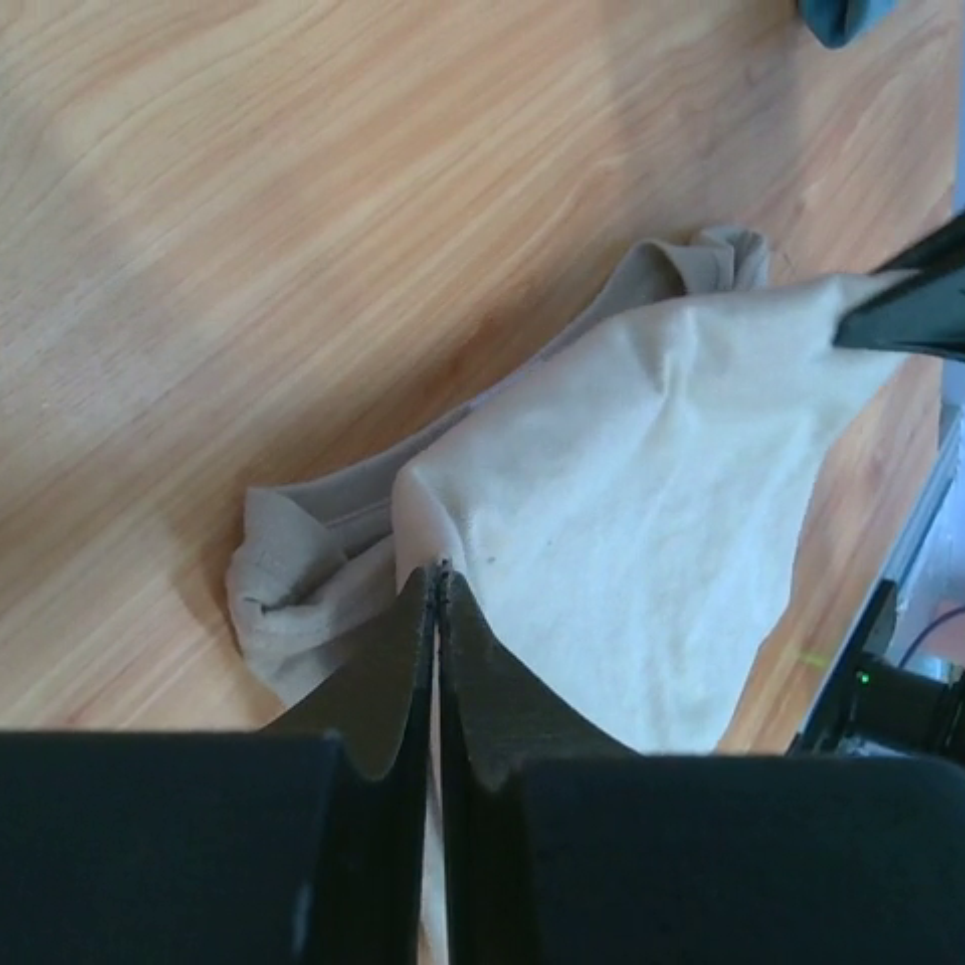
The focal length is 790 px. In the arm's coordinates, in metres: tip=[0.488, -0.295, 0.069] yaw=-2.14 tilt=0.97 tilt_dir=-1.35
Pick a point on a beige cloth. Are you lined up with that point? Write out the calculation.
Beige cloth: at (314, 571)
Where the gripper would land if it went straight down: (296, 545)
Offset right in the picture ≈ 0.005 m
Offset up in the picture ≈ -0.008 m
Picture right, in the arm's axes = (cos(yaw), sin(yaw)) = (cos(-2.14), sin(-2.14)) = (-0.539, -0.842)
Picture up, in the arm's axes = (-sin(yaw), cos(yaw)) = (0.842, -0.539)
Move = offset right * picture right + offset up * picture up = 0.005 * (-0.539, -0.842) + (-0.008) * (0.842, -0.539) = (-0.009, 0.000) m
New position = tip + move = (0.488, -0.295) + (-0.009, 0.000) = (0.479, -0.295) m
Length of the move = sqrt((-0.009)^2 + 0.000^2) = 0.009 m
Lined up (within 0.02 m)? 0.009 < 0.02, so yes
